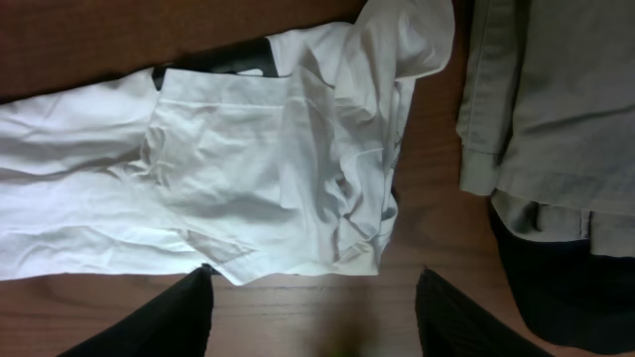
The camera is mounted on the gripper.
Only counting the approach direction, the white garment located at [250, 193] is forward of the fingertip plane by 131 mm.
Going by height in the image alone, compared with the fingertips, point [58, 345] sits lower.
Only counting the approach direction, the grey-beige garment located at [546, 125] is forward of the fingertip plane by 107 mm.
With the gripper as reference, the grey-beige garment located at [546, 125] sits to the right.
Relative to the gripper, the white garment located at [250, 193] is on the left.
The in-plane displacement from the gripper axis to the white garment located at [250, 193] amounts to 46 mm left and 35 mm down.
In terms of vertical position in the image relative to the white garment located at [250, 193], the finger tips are further down.
